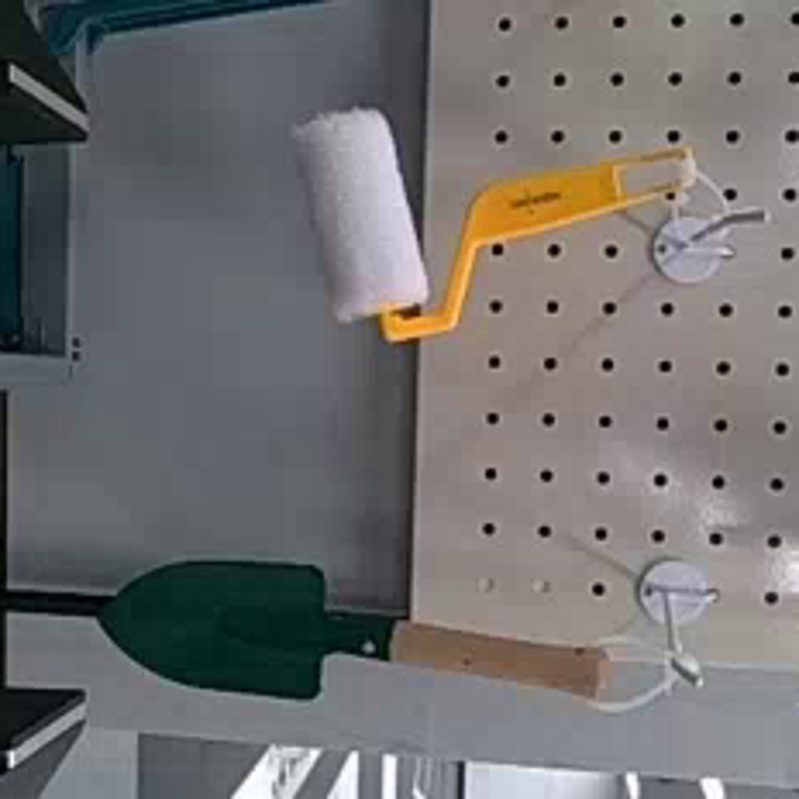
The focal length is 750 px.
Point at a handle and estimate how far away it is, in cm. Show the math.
Pixel: (532, 662)
Edge pixels: (390, 645), (605, 675)
Size in the image = √((605 - 390)² + (675 - 645)²) = 217 px
True size ≈ 8.7 cm
Depth = focal length · true size / size in the image = 750 · 8.7 / 217 = 30.1 cm
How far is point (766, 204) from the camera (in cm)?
37.0
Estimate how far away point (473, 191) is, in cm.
38.6
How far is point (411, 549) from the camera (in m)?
0.426
